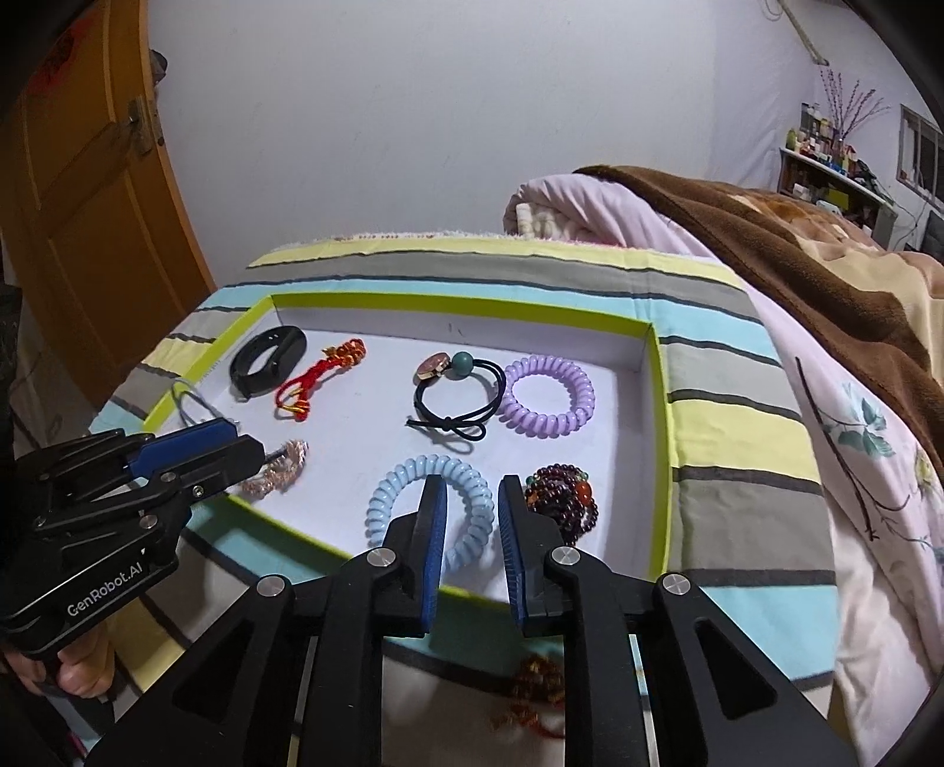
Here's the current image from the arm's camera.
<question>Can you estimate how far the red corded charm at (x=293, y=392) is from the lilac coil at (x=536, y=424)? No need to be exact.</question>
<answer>5 inches</answer>
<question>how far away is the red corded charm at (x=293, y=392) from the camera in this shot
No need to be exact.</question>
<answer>8 inches</answer>
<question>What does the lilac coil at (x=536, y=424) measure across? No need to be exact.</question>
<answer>2 inches</answer>
